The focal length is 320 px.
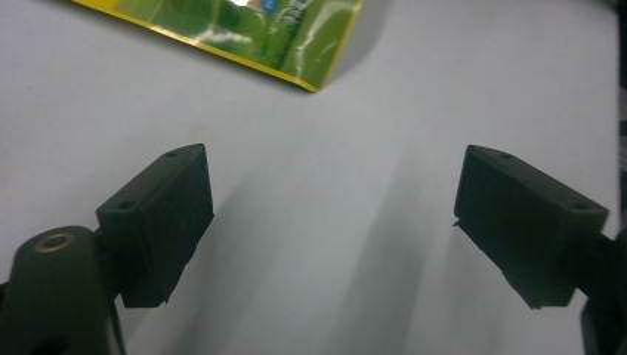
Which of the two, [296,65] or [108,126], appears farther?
[296,65]

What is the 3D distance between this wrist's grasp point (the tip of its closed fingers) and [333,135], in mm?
30

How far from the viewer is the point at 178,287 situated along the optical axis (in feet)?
0.31

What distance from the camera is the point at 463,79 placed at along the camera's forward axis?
170mm

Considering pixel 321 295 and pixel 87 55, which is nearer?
pixel 321 295

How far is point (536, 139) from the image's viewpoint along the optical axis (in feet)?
0.51

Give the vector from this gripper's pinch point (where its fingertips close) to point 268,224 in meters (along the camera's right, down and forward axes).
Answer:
(-0.020, 0.021, 0.002)

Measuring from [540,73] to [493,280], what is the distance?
5.43 inches

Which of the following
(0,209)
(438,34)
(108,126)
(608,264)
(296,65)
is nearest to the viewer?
(608,264)

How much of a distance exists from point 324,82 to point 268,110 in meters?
0.03

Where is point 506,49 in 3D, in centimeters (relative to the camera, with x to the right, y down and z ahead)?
(11.6, -7.7, 19.1)

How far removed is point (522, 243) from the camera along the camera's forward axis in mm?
76

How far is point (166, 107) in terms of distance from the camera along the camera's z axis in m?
0.13

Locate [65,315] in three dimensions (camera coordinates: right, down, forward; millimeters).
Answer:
(-38, 21, 49)

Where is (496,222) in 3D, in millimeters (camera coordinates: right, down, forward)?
(48, 12, 84)

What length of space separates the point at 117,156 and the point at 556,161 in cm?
18.9

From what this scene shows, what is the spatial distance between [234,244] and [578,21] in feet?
0.91

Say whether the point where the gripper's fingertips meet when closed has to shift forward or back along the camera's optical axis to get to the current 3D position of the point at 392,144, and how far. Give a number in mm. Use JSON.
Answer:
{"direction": "forward", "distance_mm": 30}

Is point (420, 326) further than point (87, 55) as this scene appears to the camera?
No

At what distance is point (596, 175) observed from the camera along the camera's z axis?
0.15 metres

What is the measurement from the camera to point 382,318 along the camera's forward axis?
0.332 feet

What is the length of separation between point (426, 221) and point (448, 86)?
8.1 cm

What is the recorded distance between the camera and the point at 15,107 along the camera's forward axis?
0.379ft

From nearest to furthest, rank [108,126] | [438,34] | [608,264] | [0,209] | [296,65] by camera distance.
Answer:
1. [608,264]
2. [0,209]
3. [108,126]
4. [296,65]
5. [438,34]

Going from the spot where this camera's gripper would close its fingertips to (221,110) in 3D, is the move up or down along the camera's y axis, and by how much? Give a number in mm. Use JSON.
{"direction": "up", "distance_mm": 23}

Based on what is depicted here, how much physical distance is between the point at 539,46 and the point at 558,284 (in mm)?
189

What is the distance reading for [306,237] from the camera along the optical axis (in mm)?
110
